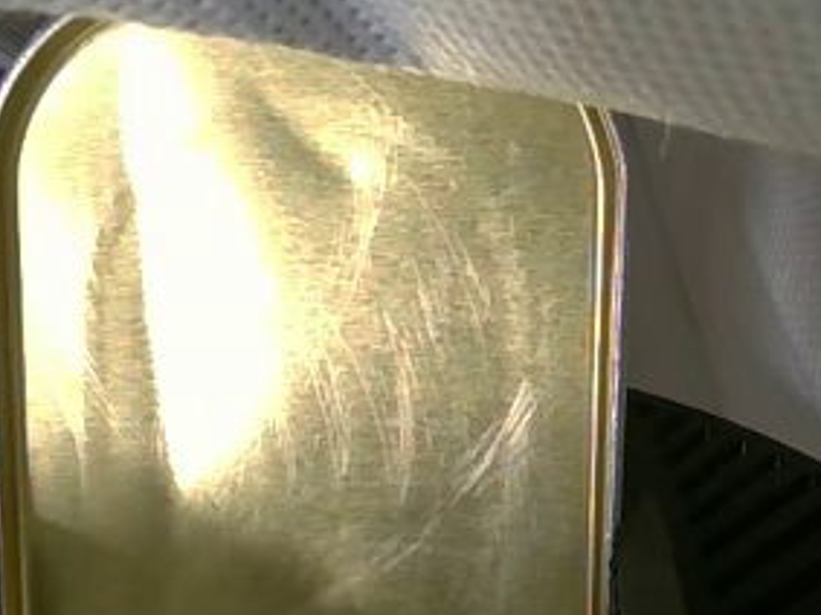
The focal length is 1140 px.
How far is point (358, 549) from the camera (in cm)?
9.7
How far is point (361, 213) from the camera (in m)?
0.095
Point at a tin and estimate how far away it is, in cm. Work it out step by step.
Location: (343, 520)
Endpoints: (1, 532), (610, 532)
Size in pixels = 610 - 1 = 609 px
True size ≈ 5.2 cm
Distance from the camera = focal length · true size / size in pixels = 1140 · 5.2 / 609 = 9.7 cm
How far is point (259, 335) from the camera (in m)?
0.096
